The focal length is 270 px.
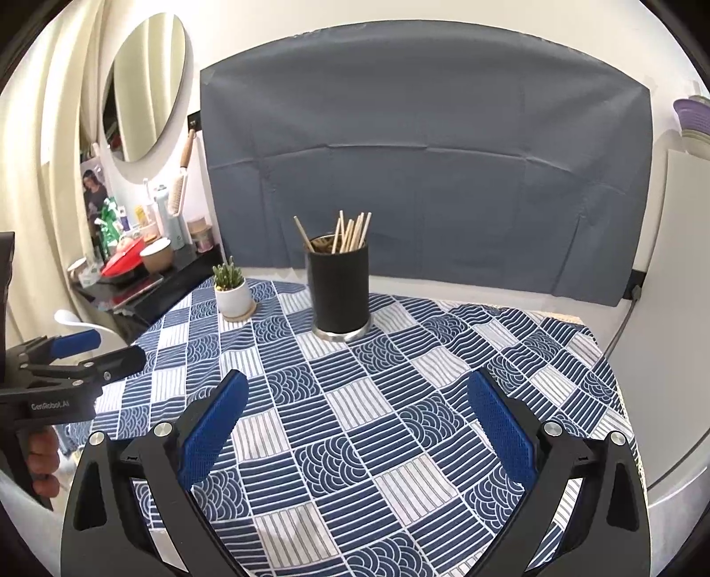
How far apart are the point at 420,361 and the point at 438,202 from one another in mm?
323

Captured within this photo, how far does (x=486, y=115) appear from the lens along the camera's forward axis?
0.400 m

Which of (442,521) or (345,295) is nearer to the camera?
(442,521)

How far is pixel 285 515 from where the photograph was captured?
0.221m

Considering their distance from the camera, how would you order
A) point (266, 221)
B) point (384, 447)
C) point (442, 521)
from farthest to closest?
1. point (266, 221)
2. point (384, 447)
3. point (442, 521)

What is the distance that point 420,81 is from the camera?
401mm

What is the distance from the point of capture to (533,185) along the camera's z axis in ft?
1.440

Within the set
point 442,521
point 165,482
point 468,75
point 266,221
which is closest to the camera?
point 165,482

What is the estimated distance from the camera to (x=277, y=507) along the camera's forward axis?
0.752 feet

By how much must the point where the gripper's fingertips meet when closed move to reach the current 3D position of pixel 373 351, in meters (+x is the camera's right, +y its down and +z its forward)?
(0.031, 0.057, 0.320)

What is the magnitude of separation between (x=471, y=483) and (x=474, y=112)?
0.605 metres

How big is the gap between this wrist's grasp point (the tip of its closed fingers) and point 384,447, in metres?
0.231

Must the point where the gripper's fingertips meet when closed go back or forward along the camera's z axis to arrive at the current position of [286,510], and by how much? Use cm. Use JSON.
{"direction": "forward", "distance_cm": 9.7}

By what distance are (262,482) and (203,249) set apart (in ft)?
2.182

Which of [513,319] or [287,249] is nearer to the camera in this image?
[513,319]

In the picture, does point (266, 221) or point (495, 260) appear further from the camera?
point (266, 221)

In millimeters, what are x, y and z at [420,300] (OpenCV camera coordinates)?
(143, 10, 573)

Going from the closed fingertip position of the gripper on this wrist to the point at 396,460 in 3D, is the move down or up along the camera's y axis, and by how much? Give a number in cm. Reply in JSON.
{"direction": "down", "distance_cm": 16.1}

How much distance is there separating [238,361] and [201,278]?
1.262ft

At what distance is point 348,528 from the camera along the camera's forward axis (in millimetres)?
210

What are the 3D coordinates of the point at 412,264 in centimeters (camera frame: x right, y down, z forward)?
(13.5, -7.2, 61.6)

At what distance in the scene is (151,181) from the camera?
0.675 m

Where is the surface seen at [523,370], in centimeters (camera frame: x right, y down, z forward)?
(28.1, 12.4, 37.9)

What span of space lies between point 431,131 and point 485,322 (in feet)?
1.288

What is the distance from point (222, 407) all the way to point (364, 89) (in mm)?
580

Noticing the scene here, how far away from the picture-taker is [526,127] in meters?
0.384

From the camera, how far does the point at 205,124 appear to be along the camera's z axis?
1.815 ft
